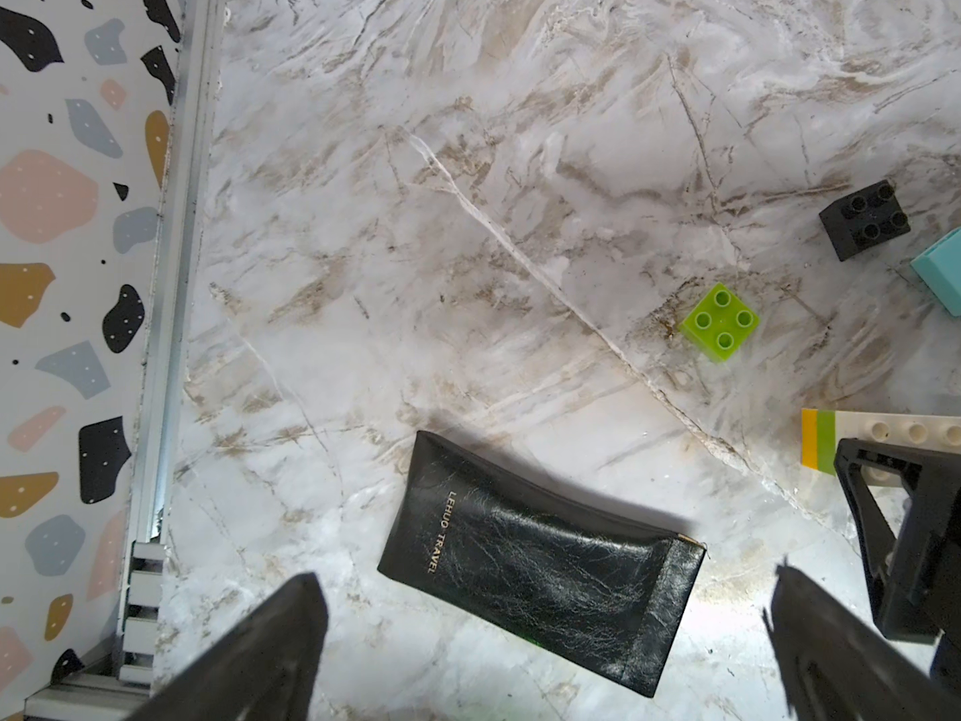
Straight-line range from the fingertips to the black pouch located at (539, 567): 0.175 m.
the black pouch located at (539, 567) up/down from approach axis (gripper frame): Down: 0.135 m.
